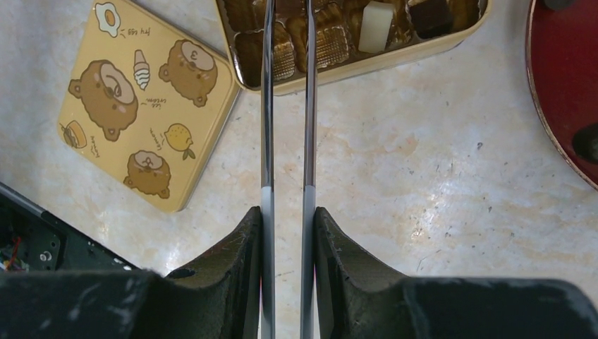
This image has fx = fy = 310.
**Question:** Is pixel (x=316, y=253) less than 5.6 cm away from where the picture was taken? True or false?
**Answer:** False.

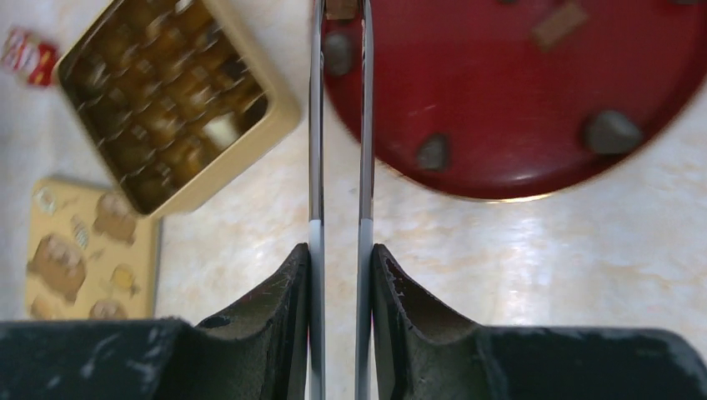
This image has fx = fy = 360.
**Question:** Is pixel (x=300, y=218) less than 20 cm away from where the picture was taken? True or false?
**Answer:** False.

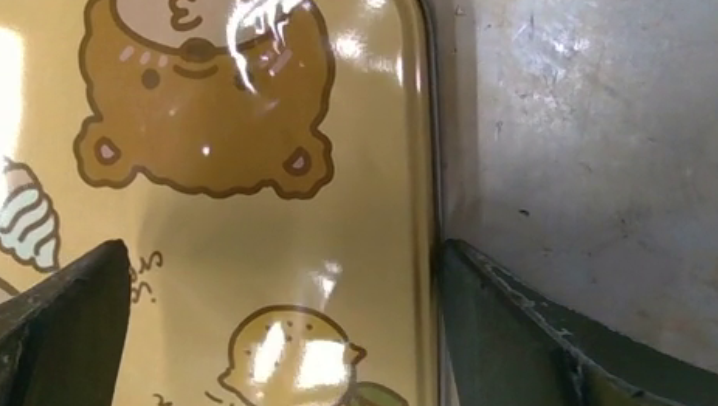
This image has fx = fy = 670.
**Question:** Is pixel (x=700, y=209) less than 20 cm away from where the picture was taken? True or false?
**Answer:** True.

